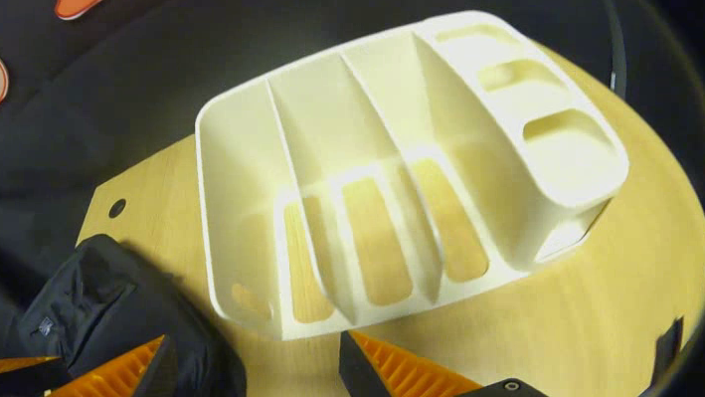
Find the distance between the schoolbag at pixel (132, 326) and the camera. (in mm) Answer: ~270 mm
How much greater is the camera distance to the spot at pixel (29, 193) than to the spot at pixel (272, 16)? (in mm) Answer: ~133 mm
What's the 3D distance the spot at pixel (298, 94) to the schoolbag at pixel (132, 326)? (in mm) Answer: ~342 mm
